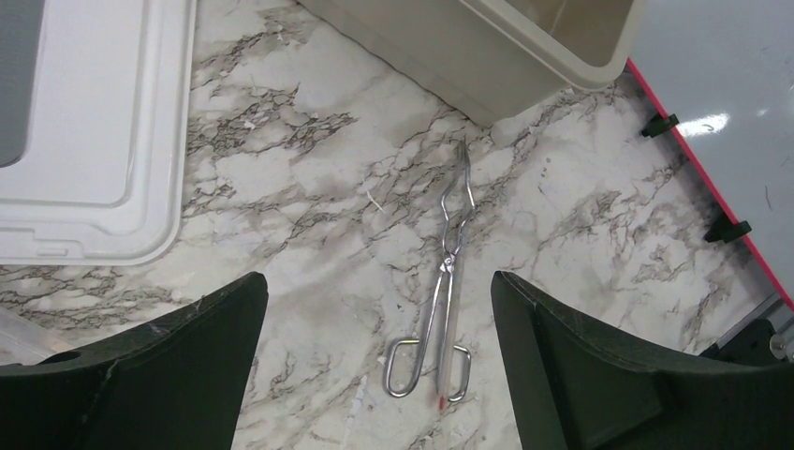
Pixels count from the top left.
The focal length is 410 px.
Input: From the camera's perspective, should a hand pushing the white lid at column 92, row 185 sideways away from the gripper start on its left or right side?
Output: right
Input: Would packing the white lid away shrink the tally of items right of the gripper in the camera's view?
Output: no
